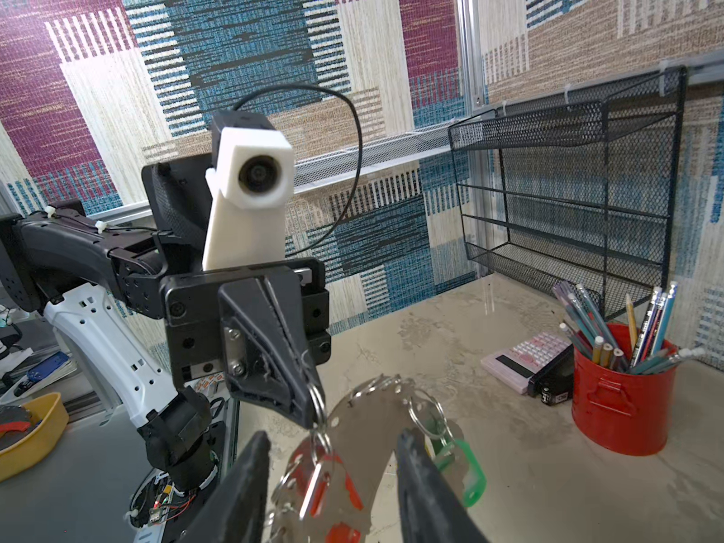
So how far away from us is pixel <222, 266> in this picture? Use metres. Tell me briefly.
Depth: 0.184m.

Quick one: how much further out is pixel <687, 279> than pixel <601, 439>? Use metres. Tell me briefly.
Depth difference is 0.101m.

Tell me the distance between pixel <401, 454> and pixel <365, 252>. Use metres. Tell me briefly.
About 0.725m.

Is pixel <502, 360> at less than 0.3m from the camera?
no

